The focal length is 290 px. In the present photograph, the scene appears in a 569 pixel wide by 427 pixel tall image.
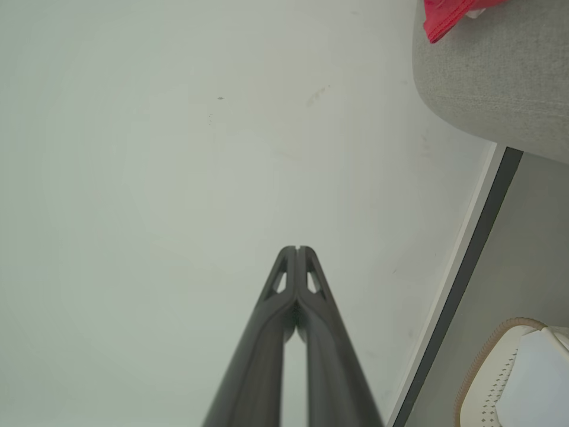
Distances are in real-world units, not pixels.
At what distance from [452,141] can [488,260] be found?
0.293 meters

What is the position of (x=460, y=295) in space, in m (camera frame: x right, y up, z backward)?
(0.434, -0.201, -0.673)

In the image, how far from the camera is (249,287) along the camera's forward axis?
65.7 cm

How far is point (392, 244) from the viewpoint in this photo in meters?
0.623

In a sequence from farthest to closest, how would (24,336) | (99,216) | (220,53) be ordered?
(24,336) → (99,216) → (220,53)

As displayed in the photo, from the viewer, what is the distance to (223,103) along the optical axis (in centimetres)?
51.9

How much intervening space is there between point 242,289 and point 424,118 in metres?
0.516

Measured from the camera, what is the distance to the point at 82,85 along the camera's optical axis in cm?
50.4

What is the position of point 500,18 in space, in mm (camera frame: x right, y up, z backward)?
(158, 144, -205)

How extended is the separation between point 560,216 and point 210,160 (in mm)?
638

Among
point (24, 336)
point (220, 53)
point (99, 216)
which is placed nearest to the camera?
point (220, 53)

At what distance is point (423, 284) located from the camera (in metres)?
0.663

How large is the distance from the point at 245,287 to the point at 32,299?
49.1cm

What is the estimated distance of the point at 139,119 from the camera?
52.6 cm

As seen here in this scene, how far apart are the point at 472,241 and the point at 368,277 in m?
0.242

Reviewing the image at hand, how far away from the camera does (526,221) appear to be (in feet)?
1.756

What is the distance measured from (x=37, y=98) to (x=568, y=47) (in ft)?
2.262

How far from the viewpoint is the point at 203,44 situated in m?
0.487

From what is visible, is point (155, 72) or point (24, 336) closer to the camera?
point (155, 72)

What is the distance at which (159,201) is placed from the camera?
58.2cm

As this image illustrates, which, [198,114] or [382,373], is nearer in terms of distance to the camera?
[198,114]

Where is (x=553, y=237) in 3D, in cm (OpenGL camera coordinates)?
(48.1, -4.1, -47.4)

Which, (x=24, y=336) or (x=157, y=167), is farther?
(x=24, y=336)
